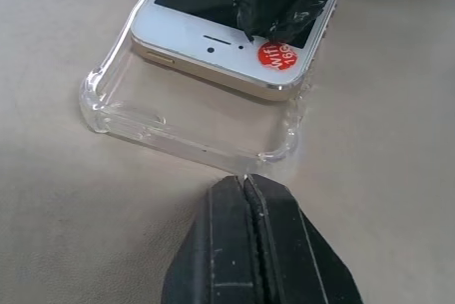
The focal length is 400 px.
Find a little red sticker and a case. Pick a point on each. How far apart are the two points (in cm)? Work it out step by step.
Little red sticker: at (276, 56), depth ≈ 10.9 cm
Case: at (139, 101), depth ≈ 10.9 cm
Gap in the image plane ≈ 4.0 cm
Depth gap = 10.9 − 10.9 = 0.0 cm
Total distance = √(gap in the image plane² + depth gap²) = √(4.0² + 0.0²) = 4.0 cm
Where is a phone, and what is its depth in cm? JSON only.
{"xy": [185, 31], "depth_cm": 11.4}
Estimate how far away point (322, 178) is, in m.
0.105
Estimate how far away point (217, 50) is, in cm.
11.1
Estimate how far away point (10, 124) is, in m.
0.105
